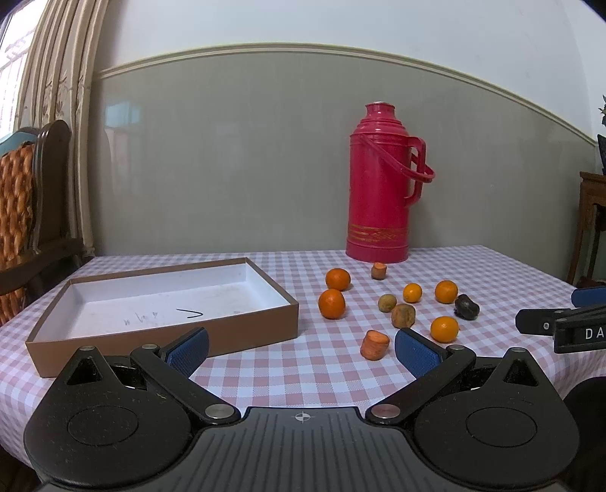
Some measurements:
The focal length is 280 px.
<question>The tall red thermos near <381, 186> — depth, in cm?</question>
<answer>About 57.9 cm</answer>
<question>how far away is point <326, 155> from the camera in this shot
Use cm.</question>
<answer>About 68.6 cm</answer>
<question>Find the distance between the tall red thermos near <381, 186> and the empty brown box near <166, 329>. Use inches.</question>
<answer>About 19.7 in</answer>
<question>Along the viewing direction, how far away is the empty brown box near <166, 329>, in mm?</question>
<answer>About 252 mm</answer>
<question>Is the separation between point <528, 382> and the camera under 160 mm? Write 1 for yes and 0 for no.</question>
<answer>1</answer>
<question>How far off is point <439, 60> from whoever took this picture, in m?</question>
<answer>About 0.641 m</answer>
